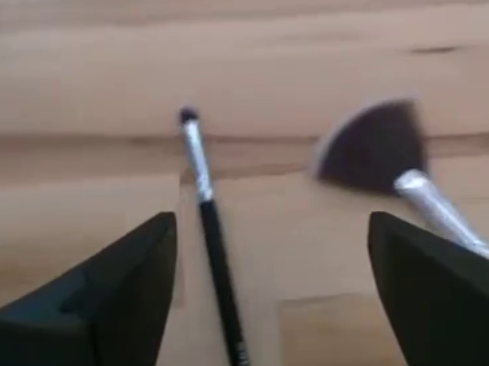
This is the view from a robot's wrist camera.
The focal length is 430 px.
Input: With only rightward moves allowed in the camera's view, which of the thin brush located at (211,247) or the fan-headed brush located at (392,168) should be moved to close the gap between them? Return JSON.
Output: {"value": "the thin brush"}
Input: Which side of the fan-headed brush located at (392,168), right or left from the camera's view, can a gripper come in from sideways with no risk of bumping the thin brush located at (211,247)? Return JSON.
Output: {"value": "right"}
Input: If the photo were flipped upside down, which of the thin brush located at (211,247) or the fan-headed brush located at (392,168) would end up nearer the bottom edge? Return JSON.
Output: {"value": "the fan-headed brush"}
